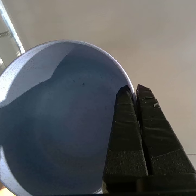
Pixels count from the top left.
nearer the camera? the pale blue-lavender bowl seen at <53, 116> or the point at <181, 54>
The pale blue-lavender bowl seen at <53, 116>, by the look of it.
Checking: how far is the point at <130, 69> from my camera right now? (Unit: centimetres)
The camera is 24.4 centimetres from the point at <130, 69>.
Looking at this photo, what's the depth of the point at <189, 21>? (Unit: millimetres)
193 millimetres or so.
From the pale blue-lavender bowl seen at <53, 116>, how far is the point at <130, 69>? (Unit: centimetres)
Around 12.3 centimetres.
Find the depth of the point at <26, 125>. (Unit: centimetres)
The point at <26, 125> sits about 17.3 centimetres away.
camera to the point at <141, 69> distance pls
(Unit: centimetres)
The point at <141, 69> sits about 23.8 centimetres away.
